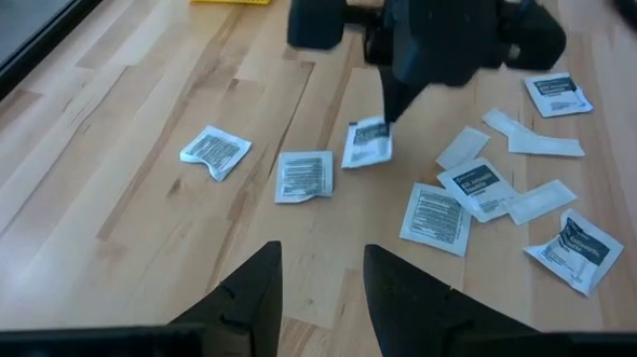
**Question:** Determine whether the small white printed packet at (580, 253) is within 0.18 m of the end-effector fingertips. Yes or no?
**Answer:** No

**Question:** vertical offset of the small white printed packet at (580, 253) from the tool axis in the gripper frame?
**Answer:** Down by 0.073 m

